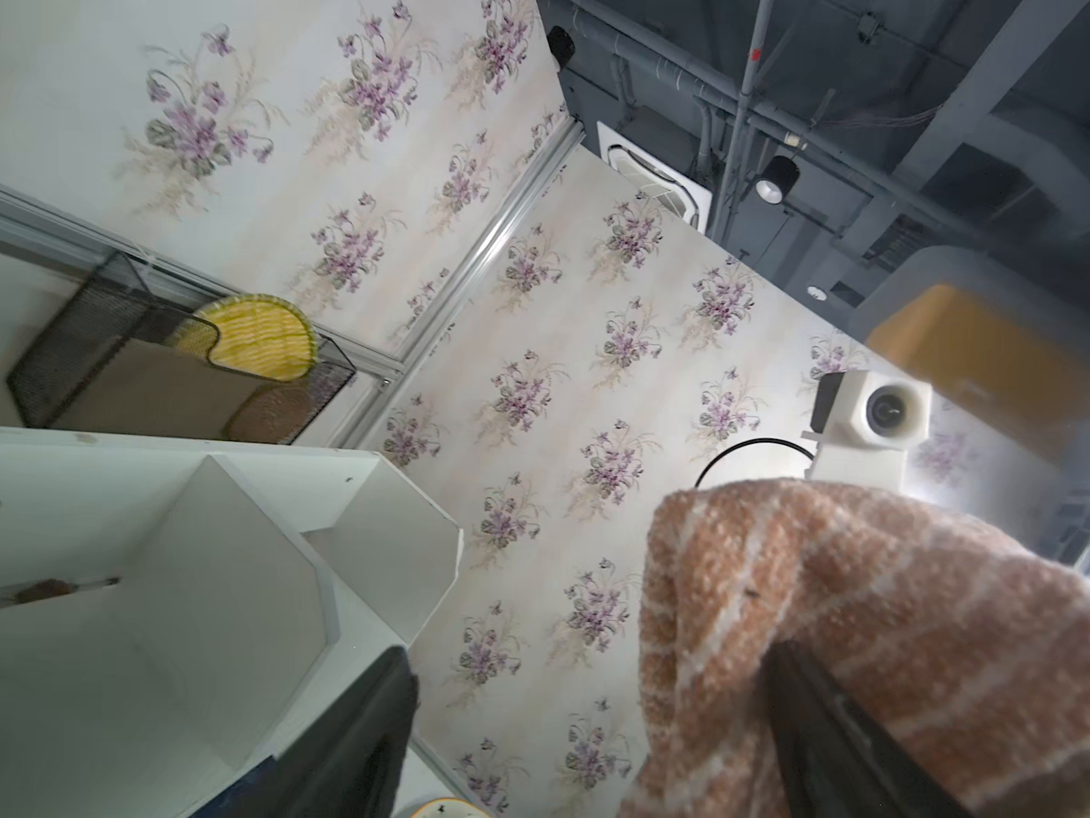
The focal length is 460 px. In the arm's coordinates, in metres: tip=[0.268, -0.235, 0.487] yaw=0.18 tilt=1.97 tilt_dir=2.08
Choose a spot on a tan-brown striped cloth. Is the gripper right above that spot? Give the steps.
Tan-brown striped cloth: pixel (1028, 683)
Where the gripper would land: (596, 662)
Error right in the image ≈ 0.059 m
Error up in the image ≈ -0.016 m
Image right, in the arm's axes = (cos(yaw), sin(yaw)) = (cos(0.18), sin(0.18)) = (0.984, 0.179)
Image up, in the arm's axes = (-sin(yaw), cos(yaw)) = (-0.179, 0.984)
Move = error right · image right + error up · image up = 0.059 · (0.984, 0.179) + (-0.016) · (-0.179, 0.984) = (0.061, -0.005) m
New position = tip + move = (0.268, -0.235) + (0.061, -0.005) = (0.329, -0.240) m
Length of the move = √(0.061² + (-0.005)²) = 0.061 m
Lined up (within 0.02 m)? 0.061 ≥ 0.02, so no
